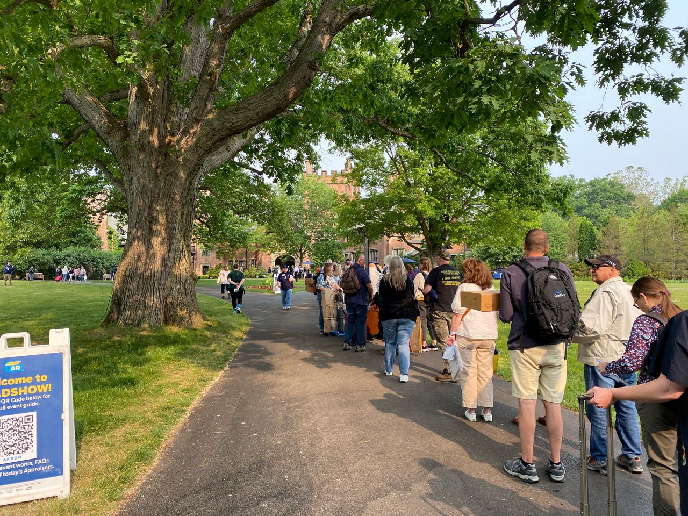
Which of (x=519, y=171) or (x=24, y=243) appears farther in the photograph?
(x=24, y=243)

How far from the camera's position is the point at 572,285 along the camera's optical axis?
3746 millimetres

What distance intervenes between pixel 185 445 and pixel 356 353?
492cm

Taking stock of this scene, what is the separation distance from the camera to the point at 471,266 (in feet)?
18.1

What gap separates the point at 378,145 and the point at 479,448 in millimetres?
17597

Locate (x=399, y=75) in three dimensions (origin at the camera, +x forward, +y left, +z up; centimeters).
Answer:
(2052, -261, 864)

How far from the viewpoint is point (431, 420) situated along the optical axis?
503 cm

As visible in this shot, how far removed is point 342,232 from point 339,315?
55.2ft

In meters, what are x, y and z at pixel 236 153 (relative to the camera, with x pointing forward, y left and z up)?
(12.68, 3.14, 3.04)

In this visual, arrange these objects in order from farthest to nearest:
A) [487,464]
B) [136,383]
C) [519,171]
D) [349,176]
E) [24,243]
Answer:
[24,243] → [349,176] → [519,171] → [136,383] → [487,464]

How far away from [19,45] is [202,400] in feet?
16.4

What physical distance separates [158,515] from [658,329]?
151 inches

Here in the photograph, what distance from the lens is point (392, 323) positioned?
267 inches

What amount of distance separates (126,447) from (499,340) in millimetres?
8968

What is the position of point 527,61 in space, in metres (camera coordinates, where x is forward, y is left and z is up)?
(5.07, -2.14, 2.31)

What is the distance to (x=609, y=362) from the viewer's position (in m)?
3.83

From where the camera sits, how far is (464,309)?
534 cm

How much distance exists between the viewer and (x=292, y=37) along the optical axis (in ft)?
37.1

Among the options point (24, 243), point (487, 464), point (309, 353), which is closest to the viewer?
point (487, 464)

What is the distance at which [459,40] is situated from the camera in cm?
627

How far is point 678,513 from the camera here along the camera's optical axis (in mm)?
2729

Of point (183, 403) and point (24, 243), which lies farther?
point (24, 243)

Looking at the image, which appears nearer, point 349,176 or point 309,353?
point 309,353
